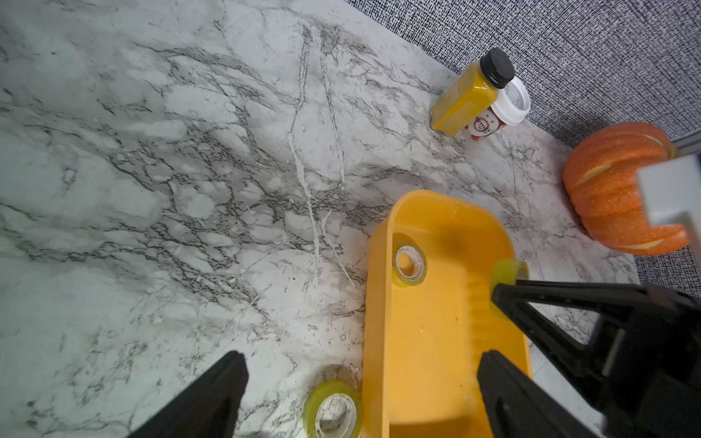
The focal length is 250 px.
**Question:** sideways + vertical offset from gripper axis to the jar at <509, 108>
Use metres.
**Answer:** right by 0.196 metres, then up by 0.069 metres

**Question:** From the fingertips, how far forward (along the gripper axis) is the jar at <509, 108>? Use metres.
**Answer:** about 0.282 metres

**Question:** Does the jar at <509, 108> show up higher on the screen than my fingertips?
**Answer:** yes

